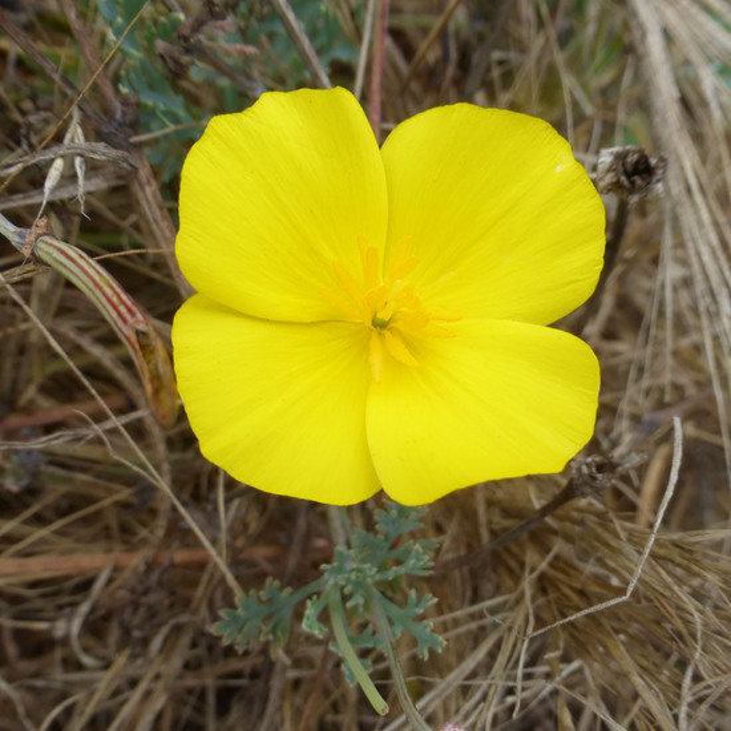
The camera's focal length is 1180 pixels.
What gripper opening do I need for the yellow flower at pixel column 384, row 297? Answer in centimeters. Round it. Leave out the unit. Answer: 5
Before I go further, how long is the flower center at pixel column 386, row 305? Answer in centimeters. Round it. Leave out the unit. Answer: 2
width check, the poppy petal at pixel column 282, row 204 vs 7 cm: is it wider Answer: nope
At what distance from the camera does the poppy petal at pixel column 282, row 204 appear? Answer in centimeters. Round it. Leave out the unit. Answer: 14
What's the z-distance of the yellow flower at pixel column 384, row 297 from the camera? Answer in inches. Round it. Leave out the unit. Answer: 6
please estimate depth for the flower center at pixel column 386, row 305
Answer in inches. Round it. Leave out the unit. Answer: 6
